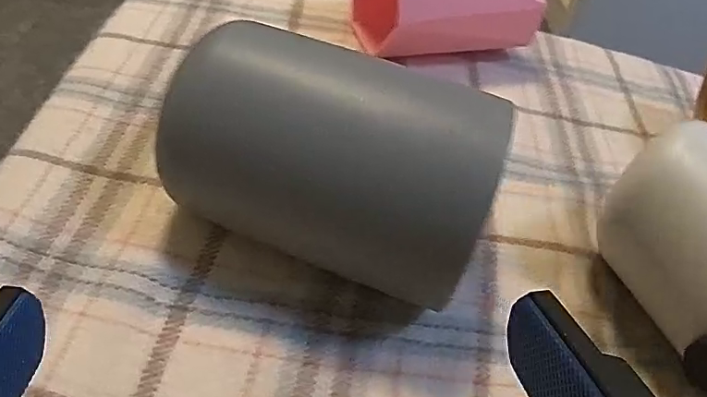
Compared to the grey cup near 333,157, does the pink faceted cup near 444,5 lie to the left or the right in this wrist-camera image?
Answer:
Right
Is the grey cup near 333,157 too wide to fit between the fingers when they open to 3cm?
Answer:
Yes
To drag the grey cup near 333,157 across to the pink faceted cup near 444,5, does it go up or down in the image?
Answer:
Up
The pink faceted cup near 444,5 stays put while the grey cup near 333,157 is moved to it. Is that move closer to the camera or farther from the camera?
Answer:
Farther
